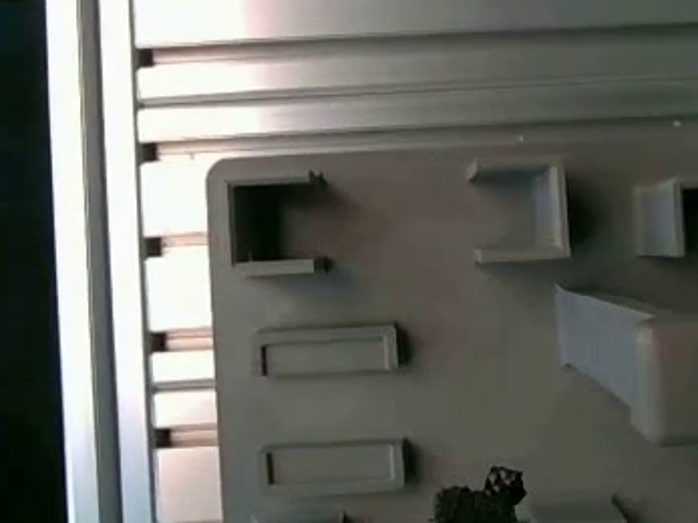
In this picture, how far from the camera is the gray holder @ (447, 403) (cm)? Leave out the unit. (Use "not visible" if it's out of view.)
32.7

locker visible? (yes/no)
No

